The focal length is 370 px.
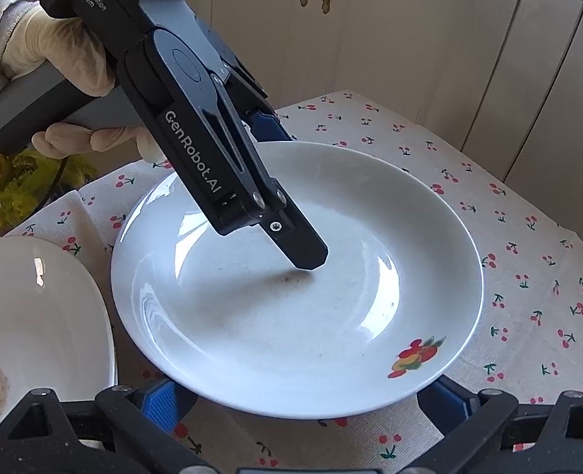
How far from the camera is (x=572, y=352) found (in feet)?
0.611

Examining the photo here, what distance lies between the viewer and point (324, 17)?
2.097ft

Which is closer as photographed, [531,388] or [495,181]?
[531,388]

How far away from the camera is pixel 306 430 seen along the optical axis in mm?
153

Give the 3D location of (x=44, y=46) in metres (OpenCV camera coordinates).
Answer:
(-0.117, -0.095, 0.133)

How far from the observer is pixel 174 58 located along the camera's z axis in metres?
0.125

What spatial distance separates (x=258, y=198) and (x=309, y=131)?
0.208 metres

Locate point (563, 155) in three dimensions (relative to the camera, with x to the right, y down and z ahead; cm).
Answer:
(38.7, -13.2, 42.6)

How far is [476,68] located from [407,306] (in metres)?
0.484

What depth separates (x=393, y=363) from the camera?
13.2 centimetres

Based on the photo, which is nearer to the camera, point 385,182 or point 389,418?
point 389,418

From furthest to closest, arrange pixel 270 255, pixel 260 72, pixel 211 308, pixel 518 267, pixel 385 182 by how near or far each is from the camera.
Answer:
1. pixel 260 72
2. pixel 518 267
3. pixel 385 182
4. pixel 270 255
5. pixel 211 308

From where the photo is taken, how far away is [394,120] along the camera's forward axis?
35.3 cm

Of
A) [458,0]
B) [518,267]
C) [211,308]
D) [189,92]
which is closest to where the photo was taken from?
[189,92]

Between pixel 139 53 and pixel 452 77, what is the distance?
53.7 centimetres

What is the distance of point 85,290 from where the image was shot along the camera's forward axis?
153 millimetres

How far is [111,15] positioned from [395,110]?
596 millimetres

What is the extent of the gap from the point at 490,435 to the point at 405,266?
0.120 meters

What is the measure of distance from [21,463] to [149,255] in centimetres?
10.7

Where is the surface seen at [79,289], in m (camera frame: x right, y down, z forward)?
(-0.101, 0.022, 0.155)

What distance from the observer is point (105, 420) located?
0.242ft

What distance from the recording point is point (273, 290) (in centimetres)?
16.2

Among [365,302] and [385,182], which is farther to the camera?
[385,182]
